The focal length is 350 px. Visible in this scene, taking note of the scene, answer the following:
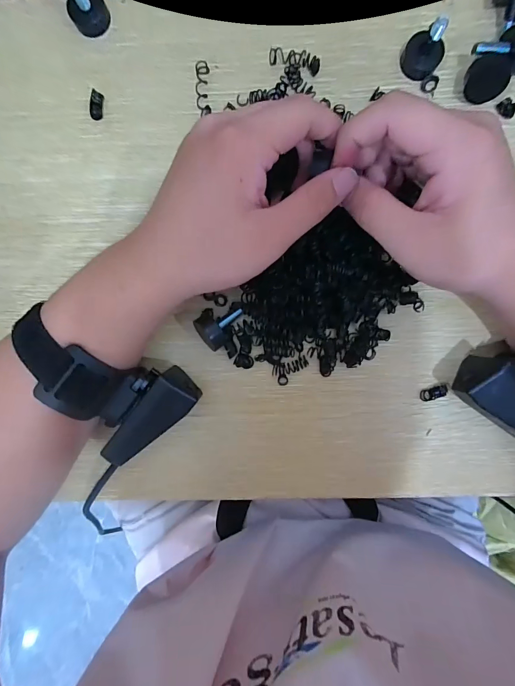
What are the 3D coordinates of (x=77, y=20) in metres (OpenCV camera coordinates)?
(-0.121, -0.217, 0.235)

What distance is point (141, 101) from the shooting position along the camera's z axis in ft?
0.791

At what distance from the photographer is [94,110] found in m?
0.240

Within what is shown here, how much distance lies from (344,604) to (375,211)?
0.731 feet

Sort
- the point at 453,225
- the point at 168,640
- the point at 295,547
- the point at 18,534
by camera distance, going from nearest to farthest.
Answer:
the point at 453,225 → the point at 168,640 → the point at 18,534 → the point at 295,547

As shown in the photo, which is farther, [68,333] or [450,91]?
[450,91]

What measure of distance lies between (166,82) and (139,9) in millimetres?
52

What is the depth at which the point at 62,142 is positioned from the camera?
243 mm

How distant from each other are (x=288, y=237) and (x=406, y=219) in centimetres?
6.1

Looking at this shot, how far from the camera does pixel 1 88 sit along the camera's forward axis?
24.2 cm

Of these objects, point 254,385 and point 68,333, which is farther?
point 254,385

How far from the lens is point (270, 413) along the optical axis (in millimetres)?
253

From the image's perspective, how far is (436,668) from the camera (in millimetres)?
184

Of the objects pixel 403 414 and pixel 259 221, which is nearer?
pixel 259 221

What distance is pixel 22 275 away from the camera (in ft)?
0.825

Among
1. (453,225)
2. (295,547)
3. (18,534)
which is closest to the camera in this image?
(453,225)

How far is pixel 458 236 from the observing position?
17.6cm

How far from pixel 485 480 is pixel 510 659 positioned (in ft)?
0.344

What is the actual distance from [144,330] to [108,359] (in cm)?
2.6

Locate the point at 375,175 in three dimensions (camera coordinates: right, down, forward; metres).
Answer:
(0.072, -0.103, 0.214)

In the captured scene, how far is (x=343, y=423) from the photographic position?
0.831ft

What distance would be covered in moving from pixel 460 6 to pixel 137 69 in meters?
0.221

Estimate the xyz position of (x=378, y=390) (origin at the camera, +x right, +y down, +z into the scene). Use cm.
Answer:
(8.7, 3.4, 25.1)
